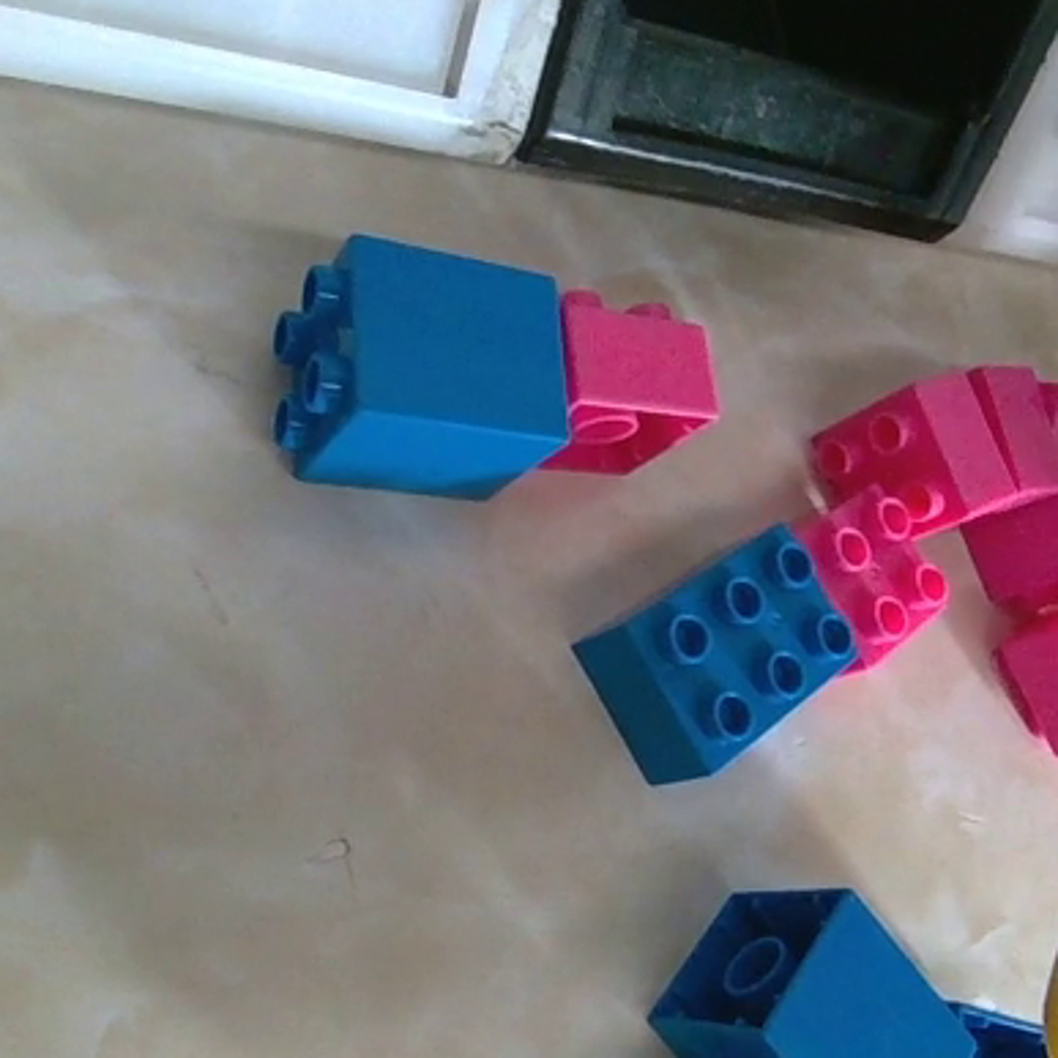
Which is safer from a crop that removes the top part of the photo, the blue brick at pixel (x=799, y=1015) or the pink brick at pixel (x=641, y=373)?
Answer:
the blue brick
Which side edge of the image, left or right, would the blue brick at pixel (x=799, y=1015) reach first if pushed sideways along the shortest route out?
Answer:
right
If a flashlight at the blue block at pixel (x=422, y=354) were aimed straight at the blue brick at pixel (x=799, y=1015), which way across the photo would its beam point, right or left?
Answer:
right
Moving a pointer rightward across the image, is the blue block at pixel (x=422, y=354) reached after the pink brick at pixel (x=641, y=373)?
Answer:
no
